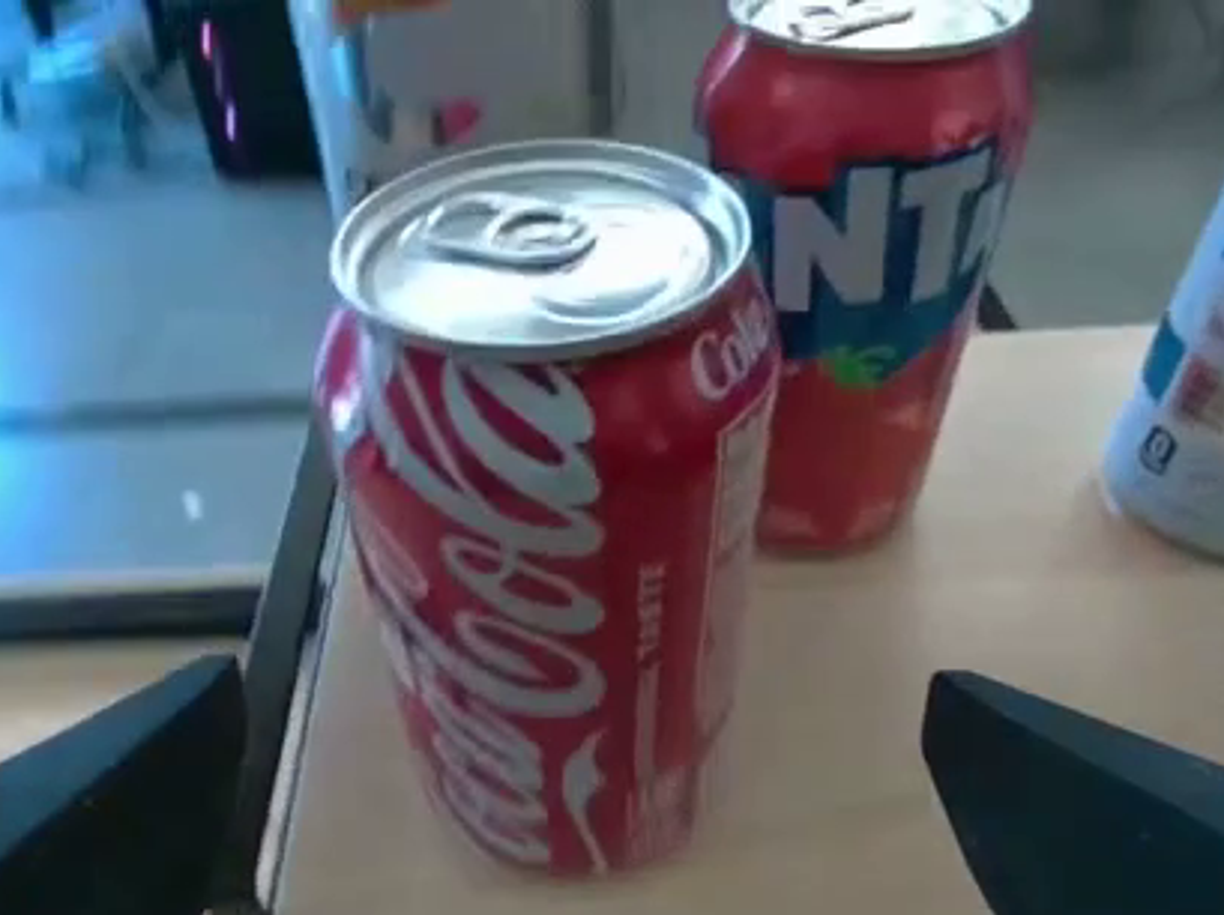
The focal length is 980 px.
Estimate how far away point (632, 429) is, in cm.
11.3
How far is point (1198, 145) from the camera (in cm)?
253.0
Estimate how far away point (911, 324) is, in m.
0.197
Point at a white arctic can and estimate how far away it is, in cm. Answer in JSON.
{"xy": [444, 76], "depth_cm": 17.3}
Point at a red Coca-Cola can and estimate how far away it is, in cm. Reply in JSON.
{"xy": [549, 354], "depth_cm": 11.0}
